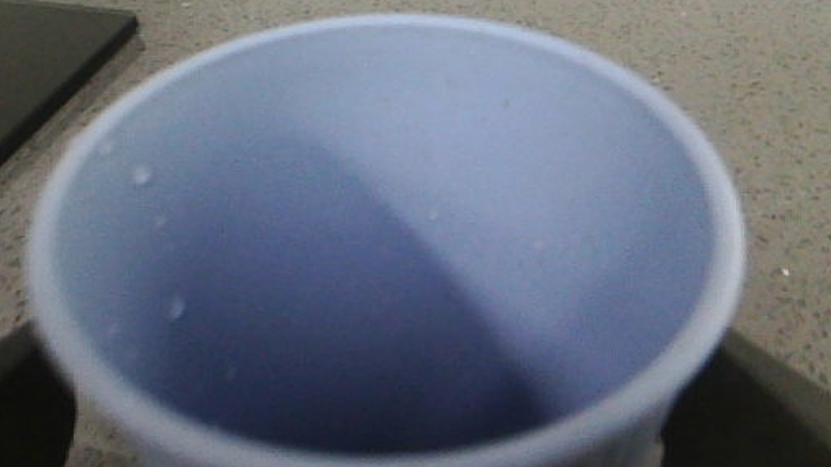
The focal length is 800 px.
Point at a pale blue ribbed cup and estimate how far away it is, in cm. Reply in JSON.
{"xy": [392, 277], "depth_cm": 14.2}
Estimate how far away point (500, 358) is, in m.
0.141
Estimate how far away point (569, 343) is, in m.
0.125
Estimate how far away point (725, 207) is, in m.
0.092
